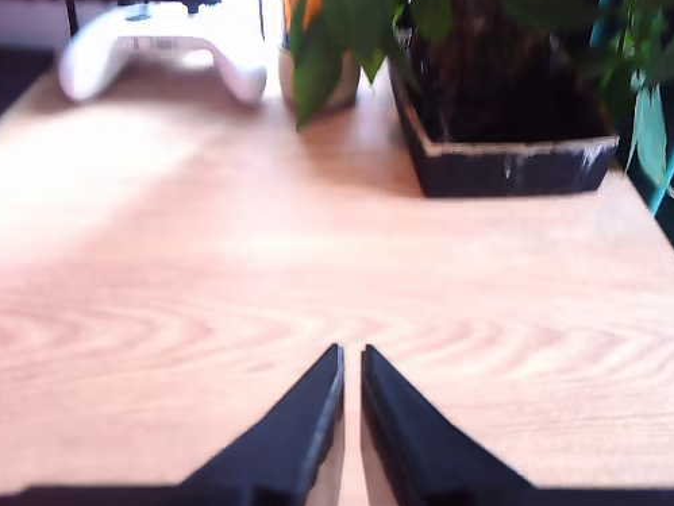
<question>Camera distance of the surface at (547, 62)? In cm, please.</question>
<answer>about 43.3 centimeters</answer>
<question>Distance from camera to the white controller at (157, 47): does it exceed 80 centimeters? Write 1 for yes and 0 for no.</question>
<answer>0</answer>
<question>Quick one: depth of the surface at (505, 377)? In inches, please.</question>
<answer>about 11.6 inches</answer>
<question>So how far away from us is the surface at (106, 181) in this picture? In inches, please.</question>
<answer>about 16.0 inches</answer>
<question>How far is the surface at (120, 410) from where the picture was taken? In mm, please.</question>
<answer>about 281 millimeters</answer>
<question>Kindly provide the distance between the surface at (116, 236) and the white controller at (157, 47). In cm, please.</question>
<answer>about 19.2 centimeters</answer>
